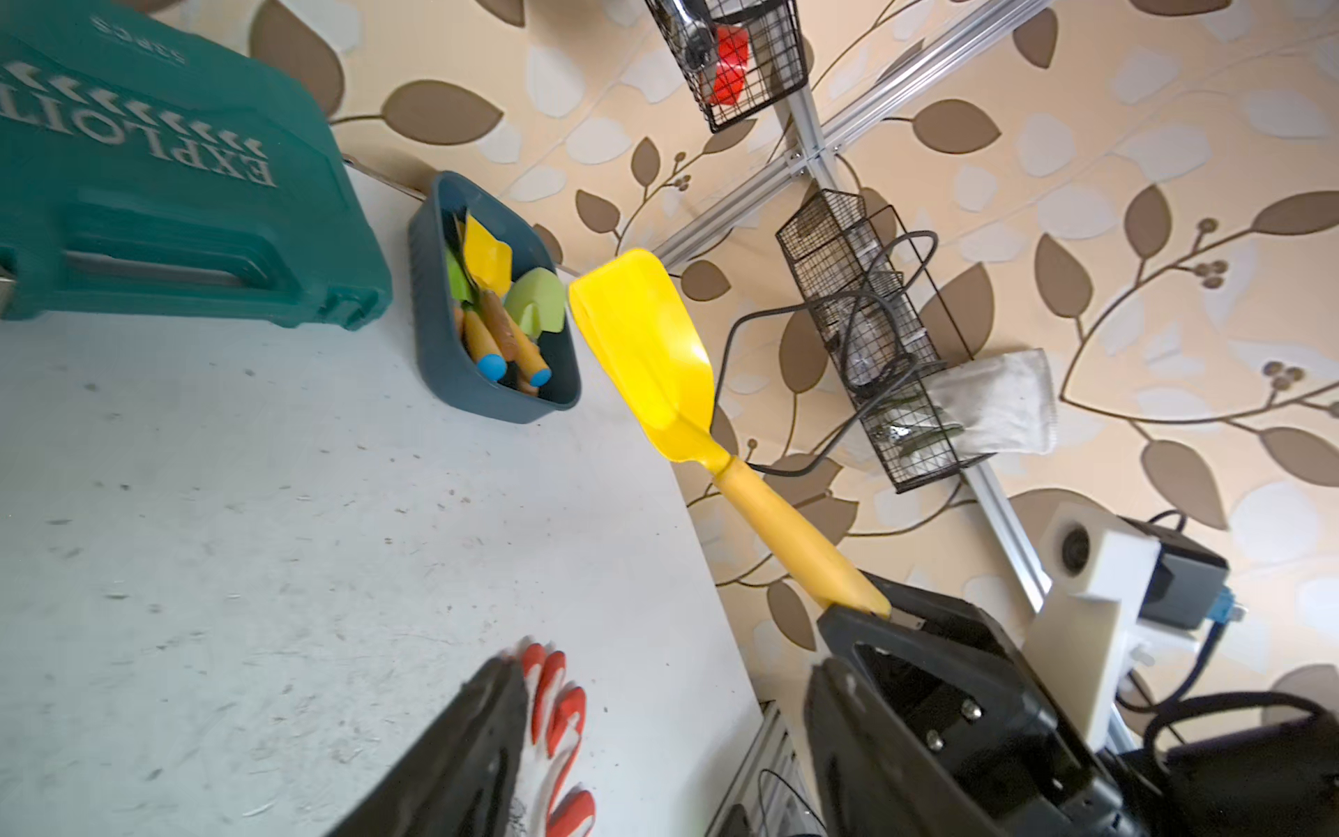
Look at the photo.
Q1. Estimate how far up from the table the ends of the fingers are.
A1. about 27.8 cm

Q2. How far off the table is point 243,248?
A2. about 4.1 cm

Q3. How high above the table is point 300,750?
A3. about 0.0 cm

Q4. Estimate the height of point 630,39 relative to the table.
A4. about 26.7 cm

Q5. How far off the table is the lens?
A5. about 33.7 cm

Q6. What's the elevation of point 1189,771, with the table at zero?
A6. about 37.9 cm

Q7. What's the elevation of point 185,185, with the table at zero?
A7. about 5.5 cm

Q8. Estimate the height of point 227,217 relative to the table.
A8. about 5.5 cm

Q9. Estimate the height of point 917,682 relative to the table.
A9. about 29.8 cm

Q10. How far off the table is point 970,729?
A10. about 31.1 cm

